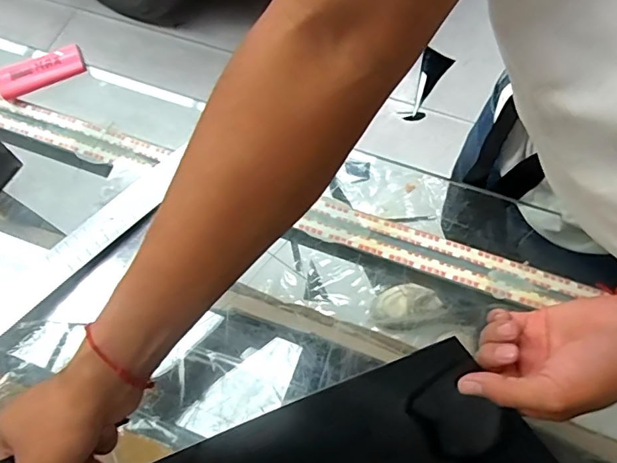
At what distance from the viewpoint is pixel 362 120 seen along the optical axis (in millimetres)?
308

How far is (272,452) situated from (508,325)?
20.6 cm

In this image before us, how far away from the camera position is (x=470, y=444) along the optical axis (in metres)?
0.378

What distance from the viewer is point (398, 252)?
0.461 metres

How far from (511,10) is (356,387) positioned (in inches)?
10.87

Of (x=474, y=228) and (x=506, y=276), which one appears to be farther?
(x=474, y=228)

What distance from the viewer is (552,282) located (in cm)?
44.2

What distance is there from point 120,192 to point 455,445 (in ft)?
1.226

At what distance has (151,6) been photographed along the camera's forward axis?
5.129 feet

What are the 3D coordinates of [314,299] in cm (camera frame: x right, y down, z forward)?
(1.6, 18.1, 132.1)

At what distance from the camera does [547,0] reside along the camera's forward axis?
25.1 cm

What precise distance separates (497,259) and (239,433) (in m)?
0.270

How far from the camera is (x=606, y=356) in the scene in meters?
0.327

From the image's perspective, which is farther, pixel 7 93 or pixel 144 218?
pixel 7 93

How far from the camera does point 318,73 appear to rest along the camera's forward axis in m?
0.274

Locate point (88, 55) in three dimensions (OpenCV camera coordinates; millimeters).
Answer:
(-695, -557, 1579)

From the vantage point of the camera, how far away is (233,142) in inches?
11.16

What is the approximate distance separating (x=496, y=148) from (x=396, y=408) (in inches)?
11.23

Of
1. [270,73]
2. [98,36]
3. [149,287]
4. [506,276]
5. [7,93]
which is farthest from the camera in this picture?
[98,36]

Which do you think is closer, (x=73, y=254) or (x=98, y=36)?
(x=73, y=254)

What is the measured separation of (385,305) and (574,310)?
0.936 meters

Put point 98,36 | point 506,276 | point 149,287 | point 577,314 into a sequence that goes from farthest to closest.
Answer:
point 98,36 > point 506,276 > point 577,314 > point 149,287

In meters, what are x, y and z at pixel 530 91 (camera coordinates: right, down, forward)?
(0.133, -0.084, 0.294)
